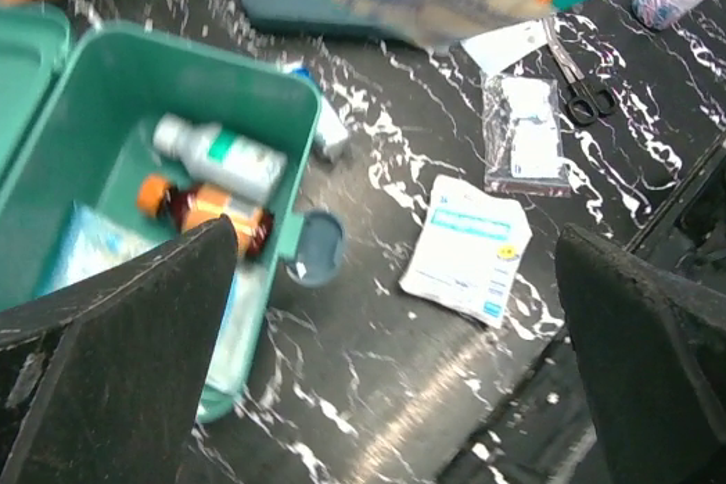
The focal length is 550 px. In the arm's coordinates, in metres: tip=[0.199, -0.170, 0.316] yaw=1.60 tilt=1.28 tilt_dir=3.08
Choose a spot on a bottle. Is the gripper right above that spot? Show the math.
Bottle: pixel (197, 204)
Spot straight below the gripper: (295, 335)
Offset right in the picture: about -0.082 m
Offset up in the picture: about 0.085 m
Picture right, in the arm's axes = (cos(yaw), sin(yaw)) = (cos(1.60), sin(1.60)) = (-0.029, 1.000)
Picture up, in the arm's axes = (-sin(yaw), cos(yaw)) = (-1.000, -0.029)
Move = offset right * picture right + offset up * picture up = -0.082 * (-0.029, 1.000) + 0.085 * (-1.000, -0.029) = (-0.083, -0.084) m
Target = tip + move = (0.199, -0.170) + (-0.083, -0.084) = (0.116, -0.254) m
Length of the move = sqrt((-0.083)^2 + (-0.084)^2) = 0.118 m
Lined up (within 0.02 m)? 0.118 >= 0.02, so no
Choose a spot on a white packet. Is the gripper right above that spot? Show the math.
White packet: pixel (474, 237)
Spot straight below the gripper: (295, 335)
Offset right in the picture: about 0.143 m
Offset up in the picture: about 0.083 m
Picture right, in the arm's axes = (cos(yaw), sin(yaw)) = (cos(1.60), sin(1.60)) = (-0.029, 1.000)
Picture up, in the arm's axes = (-sin(yaw), cos(yaw)) = (-1.000, -0.029)
Move = offset right * picture right + offset up * picture up = 0.143 * (-0.029, 1.000) + 0.083 * (-1.000, -0.029) = (-0.087, 0.141) m
Target = tip + move = (0.199, -0.170) + (-0.087, 0.141) = (0.112, -0.029) m
Length of the move = sqrt((-0.087)^2 + 0.141^2) = 0.166 m
Lined up (within 0.02 m)? 0.166 >= 0.02, so no
